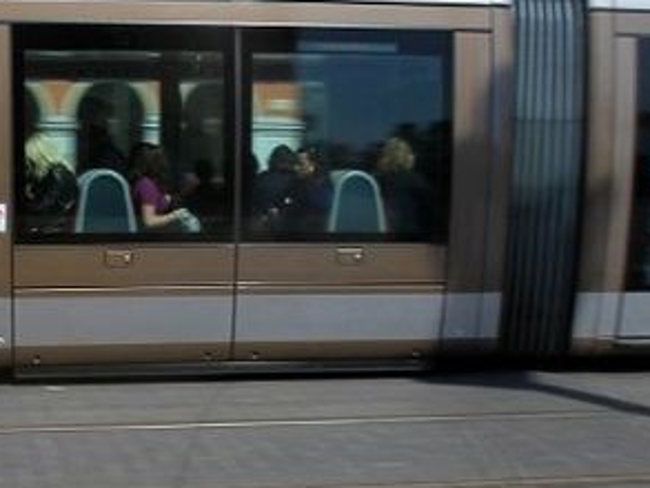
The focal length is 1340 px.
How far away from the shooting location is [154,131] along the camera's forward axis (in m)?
8.89

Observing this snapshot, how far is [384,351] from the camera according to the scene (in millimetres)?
9376

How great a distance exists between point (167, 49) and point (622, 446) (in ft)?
12.4

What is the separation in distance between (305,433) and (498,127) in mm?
2773

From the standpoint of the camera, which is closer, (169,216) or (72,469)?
(72,469)

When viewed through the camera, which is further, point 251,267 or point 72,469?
point 251,267

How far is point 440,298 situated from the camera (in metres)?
9.32

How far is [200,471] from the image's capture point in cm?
679

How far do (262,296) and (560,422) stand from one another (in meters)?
2.10

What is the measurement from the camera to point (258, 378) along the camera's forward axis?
9.39m

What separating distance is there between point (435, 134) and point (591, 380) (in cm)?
211

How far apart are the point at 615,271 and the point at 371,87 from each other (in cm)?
218

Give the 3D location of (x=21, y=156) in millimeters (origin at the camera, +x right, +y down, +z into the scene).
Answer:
(-1966, -570, 8550)

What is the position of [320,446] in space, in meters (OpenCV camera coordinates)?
(-0.03, 1.12, 7.40)

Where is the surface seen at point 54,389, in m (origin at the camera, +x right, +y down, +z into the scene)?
(-1.83, 0.98, 8.92)

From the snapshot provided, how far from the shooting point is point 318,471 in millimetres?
6856

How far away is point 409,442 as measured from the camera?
24.9 ft

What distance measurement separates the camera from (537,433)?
7.89 metres

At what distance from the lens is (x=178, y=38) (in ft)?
28.8

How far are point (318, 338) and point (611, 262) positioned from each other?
2155 mm

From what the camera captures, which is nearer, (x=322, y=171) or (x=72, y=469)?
(x=72, y=469)
